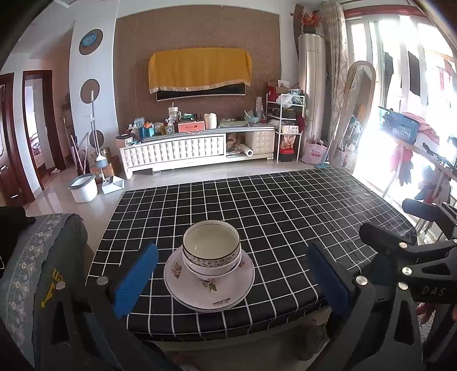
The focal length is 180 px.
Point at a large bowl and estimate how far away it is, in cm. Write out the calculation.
Location: (210, 242)
Edges: (182, 243), (239, 243)
Apparent size = 239 - 182 = 57 px
Physical size: about 10.1 cm
Distance = focal length * physical size / apparent size = 180 * 10.1 / 57 = 31.9 cm
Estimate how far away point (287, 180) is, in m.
0.742
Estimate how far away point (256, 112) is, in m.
2.032
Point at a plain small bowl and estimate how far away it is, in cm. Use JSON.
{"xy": [205, 277], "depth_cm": 28.3}
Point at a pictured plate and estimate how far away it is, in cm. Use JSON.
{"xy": [214, 295], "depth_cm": 29.5}
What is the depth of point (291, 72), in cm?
182.7
